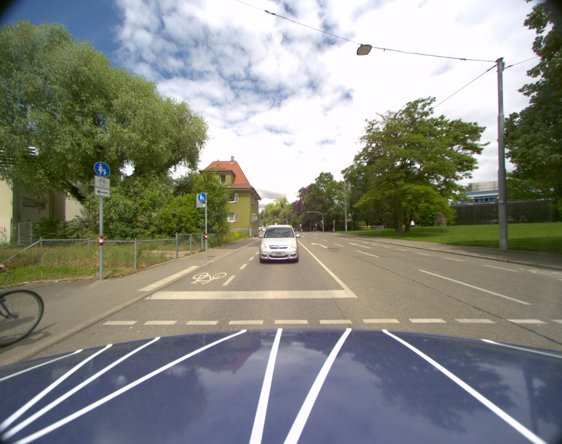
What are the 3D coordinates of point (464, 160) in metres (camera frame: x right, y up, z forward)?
(20.10, 6.76, 22.57)

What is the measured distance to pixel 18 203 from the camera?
18316 millimetres

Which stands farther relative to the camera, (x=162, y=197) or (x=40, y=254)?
(x=162, y=197)

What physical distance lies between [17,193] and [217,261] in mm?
22749

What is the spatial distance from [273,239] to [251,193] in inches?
784

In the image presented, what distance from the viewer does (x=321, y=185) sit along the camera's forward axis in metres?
65.4

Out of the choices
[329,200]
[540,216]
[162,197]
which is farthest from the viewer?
[329,200]

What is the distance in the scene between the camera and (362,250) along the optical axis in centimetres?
1297

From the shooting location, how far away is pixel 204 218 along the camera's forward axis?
47.8 feet

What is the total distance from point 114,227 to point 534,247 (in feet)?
86.5

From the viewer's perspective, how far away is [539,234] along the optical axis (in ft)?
53.3

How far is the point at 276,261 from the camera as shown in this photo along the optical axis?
9.16 metres

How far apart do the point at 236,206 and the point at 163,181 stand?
11509 millimetres

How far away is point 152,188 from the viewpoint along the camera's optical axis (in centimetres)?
1647

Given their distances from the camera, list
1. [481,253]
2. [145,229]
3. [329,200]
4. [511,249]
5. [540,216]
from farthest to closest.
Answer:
[329,200]
[540,216]
[145,229]
[511,249]
[481,253]

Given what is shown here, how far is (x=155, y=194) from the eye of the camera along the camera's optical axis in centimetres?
1657

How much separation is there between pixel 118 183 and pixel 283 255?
1609cm

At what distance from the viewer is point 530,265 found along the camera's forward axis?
7593mm

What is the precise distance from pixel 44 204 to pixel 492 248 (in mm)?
39299

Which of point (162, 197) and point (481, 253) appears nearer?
point (481, 253)

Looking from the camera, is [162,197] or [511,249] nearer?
[511,249]

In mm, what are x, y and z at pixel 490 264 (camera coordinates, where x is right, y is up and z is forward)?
(8440, -1708, 8187)

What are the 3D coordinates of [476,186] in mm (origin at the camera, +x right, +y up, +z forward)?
(70723, 12826, 74250)
